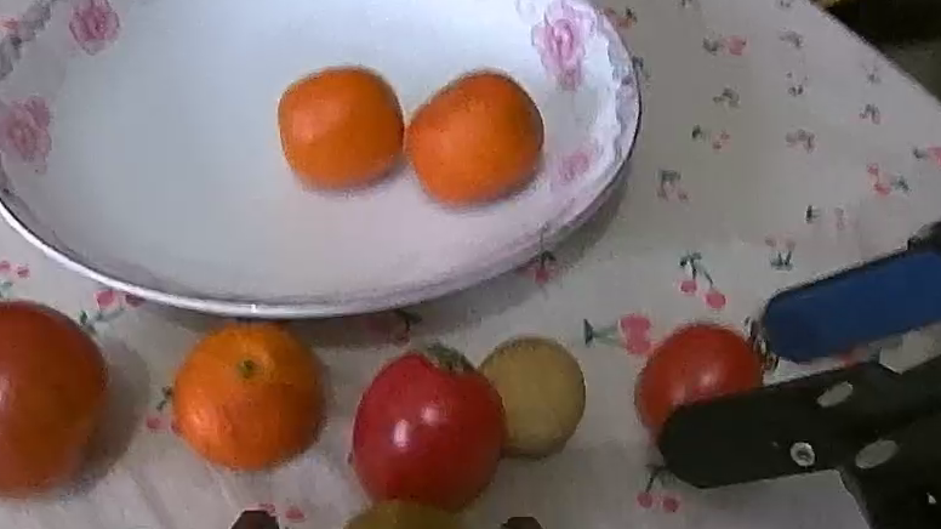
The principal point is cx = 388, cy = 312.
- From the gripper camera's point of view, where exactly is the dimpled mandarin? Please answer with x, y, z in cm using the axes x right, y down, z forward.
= [-2.9, 1.5, 18.6]
